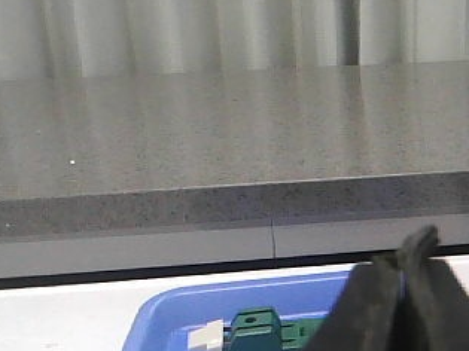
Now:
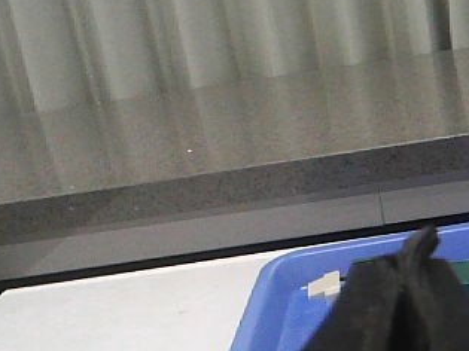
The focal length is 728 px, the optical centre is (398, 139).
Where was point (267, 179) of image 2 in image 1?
[155, 205]
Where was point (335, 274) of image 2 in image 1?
[218, 324]
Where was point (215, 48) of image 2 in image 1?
[110, 35]
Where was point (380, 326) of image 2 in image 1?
on the gripper
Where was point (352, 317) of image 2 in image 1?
on the gripper
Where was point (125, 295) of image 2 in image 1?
out of view
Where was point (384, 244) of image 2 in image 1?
[273, 287]
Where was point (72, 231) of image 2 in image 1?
out of view
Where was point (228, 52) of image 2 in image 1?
[124, 41]
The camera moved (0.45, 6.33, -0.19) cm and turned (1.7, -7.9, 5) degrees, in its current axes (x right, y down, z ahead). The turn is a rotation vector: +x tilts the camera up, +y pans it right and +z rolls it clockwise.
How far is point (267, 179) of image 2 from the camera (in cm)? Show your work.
Match in image 1: (155, 205)
Lens distortion: small
Without the rotation = (155, 205) rotated by (-1.7, 7.9, -5) degrees = (269, 240)
Shift in y = 240 − 179 = 61 px
Pixels from centre = 240 − 139 = 101 px
Depth = (focal length × move down − pixels from centre × move ahead) ÷ shift = (728 × 6.33 − 101 × (-0.19)) ÷ 61 = (4608.24 − (-19.19)) ÷ 61 = 4627.43 ÷ 61 = 75.9 cm
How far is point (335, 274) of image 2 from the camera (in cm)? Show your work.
Match in image 1: (218, 324)
Lens distortion: small
Without the rotation = (218, 324) rotated by (-1.7, 7.9, -5) degrees = (338, 353)
Shift in y = 353 − 274 = 79 px
Pixels from centre = 353 − 139 = 214 px
Depth = (focal length × move down − pixels from centre × move ahead) ÷ shift = (728 × 6.33 − 214 × (-0.19)) ÷ 79 = (4608.24 − (-40.66)) ÷ 79 = 4648.9 ÷ 79 = 58.8 cm
